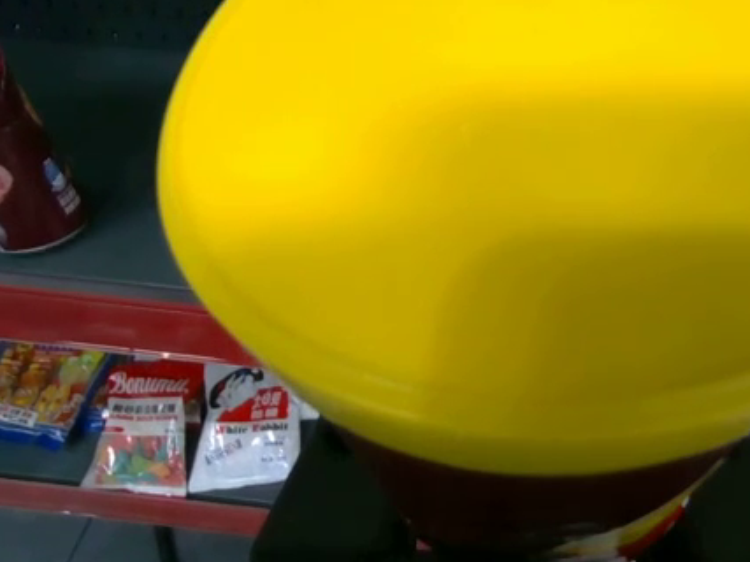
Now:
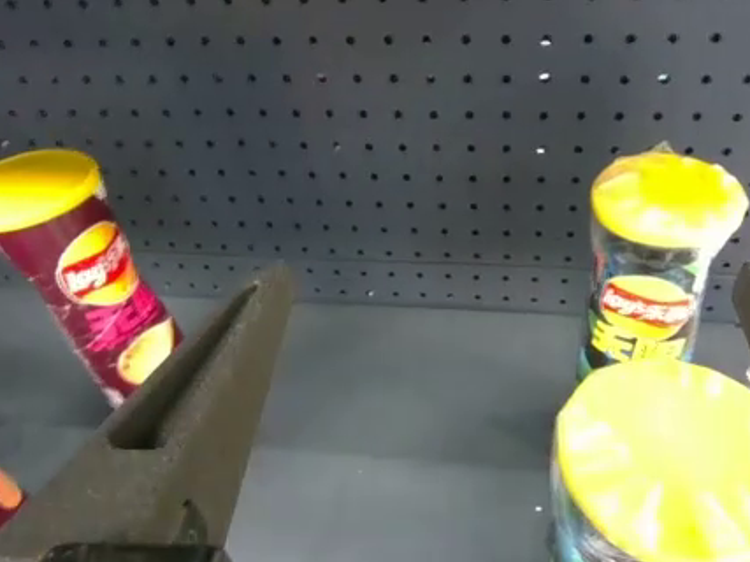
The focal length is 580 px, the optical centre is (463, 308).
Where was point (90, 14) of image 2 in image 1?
out of view
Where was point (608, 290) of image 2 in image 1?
out of view
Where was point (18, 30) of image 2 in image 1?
out of view
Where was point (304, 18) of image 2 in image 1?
out of view
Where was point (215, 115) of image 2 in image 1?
out of view
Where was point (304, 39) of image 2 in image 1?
out of view
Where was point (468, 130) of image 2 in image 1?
out of view
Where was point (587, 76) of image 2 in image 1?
out of view
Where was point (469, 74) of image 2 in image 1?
out of view
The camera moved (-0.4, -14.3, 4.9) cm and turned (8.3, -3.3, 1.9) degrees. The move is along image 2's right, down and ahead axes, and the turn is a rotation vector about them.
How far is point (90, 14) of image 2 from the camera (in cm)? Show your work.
Same point in image 1: out of view, so can't triangulate
Estimated depth: about 37.8 cm
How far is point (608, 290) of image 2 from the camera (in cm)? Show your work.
Same point in image 1: out of view, so can't triangulate
Estimated depth: about 27.9 cm
